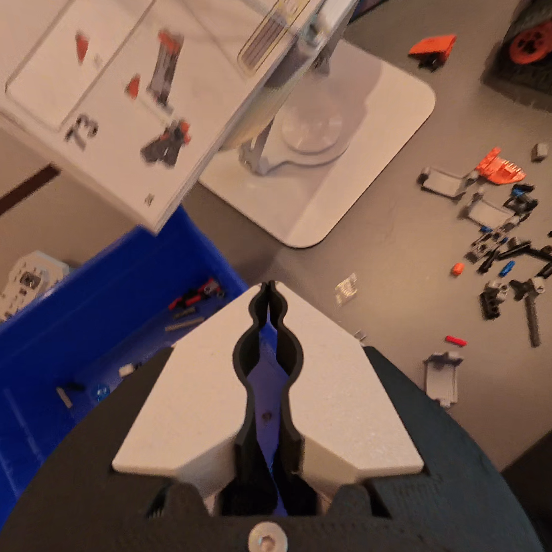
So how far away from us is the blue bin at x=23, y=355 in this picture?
The blue bin at x=23, y=355 sits about 23.6 centimeters away.
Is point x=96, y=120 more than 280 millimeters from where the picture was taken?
no
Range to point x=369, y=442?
Roughly 6.4 centimeters from the viewpoint.
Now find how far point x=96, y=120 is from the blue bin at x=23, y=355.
Approximately 19.8 centimeters.
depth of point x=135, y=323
The depth is 29.6 centimeters.
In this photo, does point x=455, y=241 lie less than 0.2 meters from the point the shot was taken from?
no
